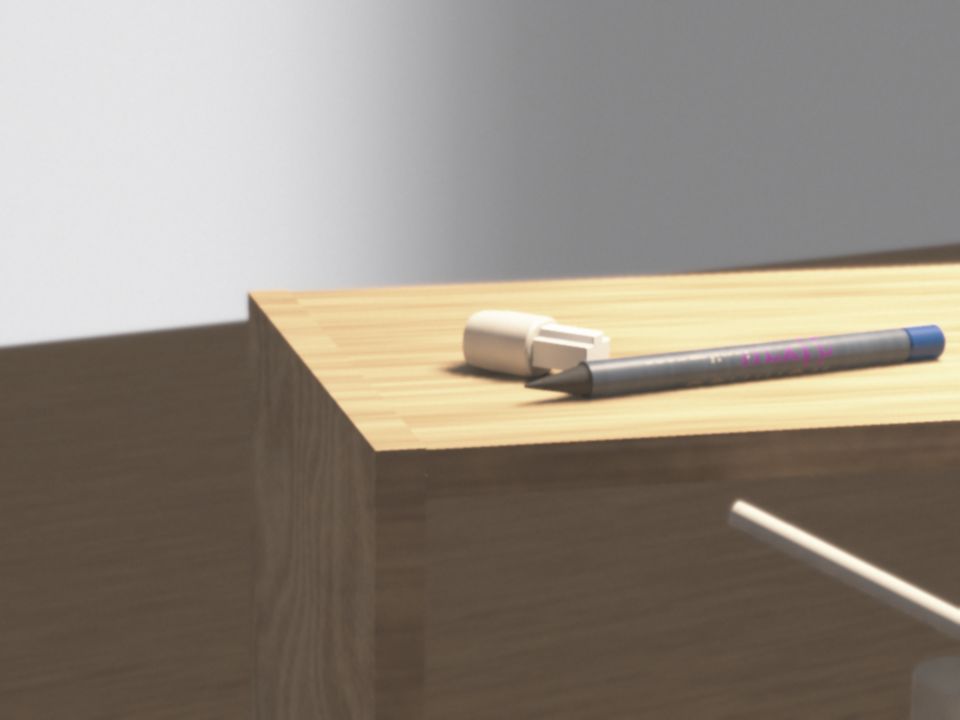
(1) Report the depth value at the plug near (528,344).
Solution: roughly 23.7 inches
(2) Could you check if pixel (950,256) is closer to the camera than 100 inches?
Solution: nope
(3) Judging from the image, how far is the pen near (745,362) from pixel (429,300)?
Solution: roughly 4.7 inches
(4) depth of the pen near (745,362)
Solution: roughly 23.7 inches
